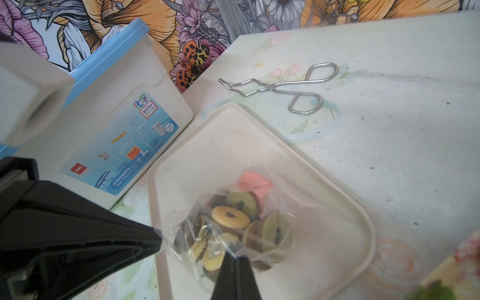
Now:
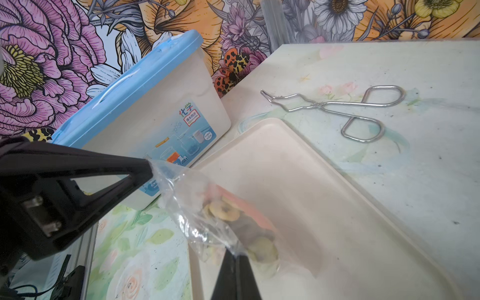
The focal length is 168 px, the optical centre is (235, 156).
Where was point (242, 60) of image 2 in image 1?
[202, 52]
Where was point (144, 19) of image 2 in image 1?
[88, 11]
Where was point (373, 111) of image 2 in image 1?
[313, 87]
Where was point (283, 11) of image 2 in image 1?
[236, 2]
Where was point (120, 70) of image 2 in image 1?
[67, 68]
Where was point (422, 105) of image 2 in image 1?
[350, 77]
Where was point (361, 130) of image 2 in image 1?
[305, 104]
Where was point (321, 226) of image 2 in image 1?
[271, 191]
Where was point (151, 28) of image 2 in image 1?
[98, 21]
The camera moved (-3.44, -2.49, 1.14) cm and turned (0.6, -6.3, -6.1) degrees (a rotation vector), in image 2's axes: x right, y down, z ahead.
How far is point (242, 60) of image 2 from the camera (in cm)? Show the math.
Same point in image 1: (202, 52)
Lens distortion: small, but non-square pixels can throw off triangulation
Depth by eye: about 55.1 cm
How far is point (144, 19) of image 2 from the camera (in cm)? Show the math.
Same point in image 1: (88, 11)
Lens distortion: small, but non-square pixels can throw off triangulation
Depth by eye: about 40.3 cm
